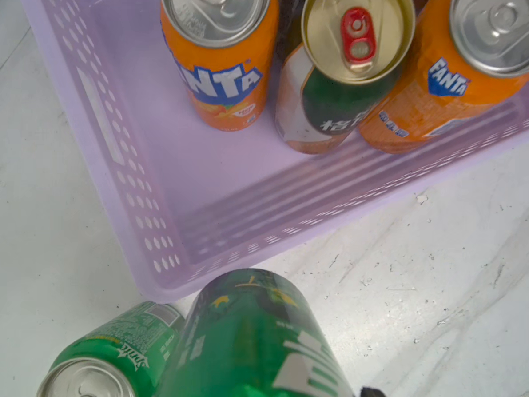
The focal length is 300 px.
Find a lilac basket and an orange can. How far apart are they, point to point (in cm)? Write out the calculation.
Lilac basket: at (212, 198), depth ≈ 25.8 cm
Orange can: at (218, 10), depth ≈ 14.6 cm
Difference in the image plane ≈ 7.2 cm
Depth difference = 25.8 - 14.6 = 11.2 cm
Straight-line distance = √(difference in the image plane² + depth difference²) = √(7.2² + 11.2²) = 13.3 cm
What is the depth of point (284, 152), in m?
0.254
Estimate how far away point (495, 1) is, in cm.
14.0
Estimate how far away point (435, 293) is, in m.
0.259
